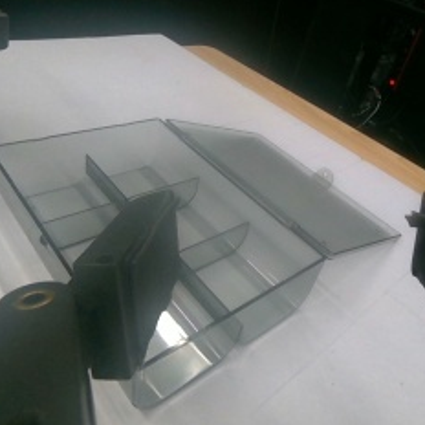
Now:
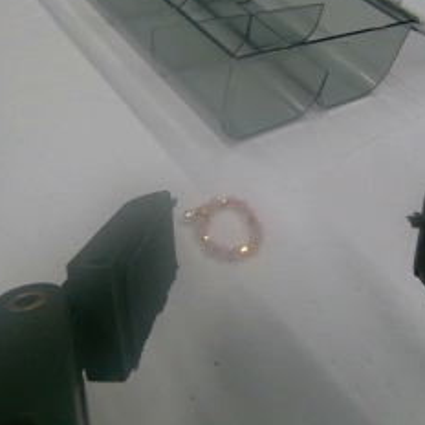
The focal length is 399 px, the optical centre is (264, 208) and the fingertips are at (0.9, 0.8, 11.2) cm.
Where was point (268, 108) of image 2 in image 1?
[184, 368]
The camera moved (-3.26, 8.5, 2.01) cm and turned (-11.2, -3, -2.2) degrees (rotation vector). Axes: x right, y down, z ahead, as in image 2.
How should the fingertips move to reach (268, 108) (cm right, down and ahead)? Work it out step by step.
In image 1: (184, 368)
Lens distortion: small
Corrected for the turn = (184, 368) rotated by (11.2, 3, 2.2) degrees = (205, 280)
Shift in y = 280 - 108 = 172 px
Pixels from centre = 280 - 208 = 72 px
Depth = (focal length * move down - pixels from centre * move ahead) / shift = (399 * 8.5 - 72 * 2.01) / 172 = (3391.5 - 144.72) / 172 = 3246.78 / 172 = 18.9 cm
Right of the camera = (x - centre x) * depth / focal length = (268 - 264) * 18.9 / 399 = 0.2 cm
Down from the camera = (y - centre y) * depth / focal length = (108 - 208) * 18.9 / 399 = -4.7 cm
From the fingertips = (right, down, depth) - fingertips = (0.2, -4.7, 18.9) - (0.9, 0.8, 11.2) = (-0.7, -5.5, 7.7) cm
Between the fingers? no
